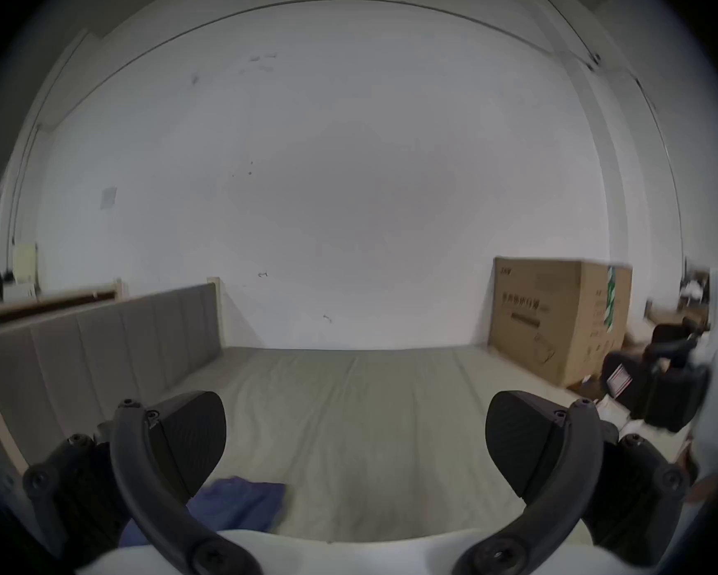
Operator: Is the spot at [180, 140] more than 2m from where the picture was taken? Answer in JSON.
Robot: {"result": false}
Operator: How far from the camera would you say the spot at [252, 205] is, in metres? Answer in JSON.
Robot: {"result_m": 1.075}
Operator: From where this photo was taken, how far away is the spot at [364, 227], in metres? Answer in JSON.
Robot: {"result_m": 1.130}
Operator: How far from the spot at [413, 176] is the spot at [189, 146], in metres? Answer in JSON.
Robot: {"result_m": 1.324}
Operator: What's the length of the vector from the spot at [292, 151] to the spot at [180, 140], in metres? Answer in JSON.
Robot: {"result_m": 0.780}
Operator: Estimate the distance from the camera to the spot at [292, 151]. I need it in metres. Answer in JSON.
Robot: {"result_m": 1.056}
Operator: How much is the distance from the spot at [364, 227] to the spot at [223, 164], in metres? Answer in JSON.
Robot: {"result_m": 0.862}
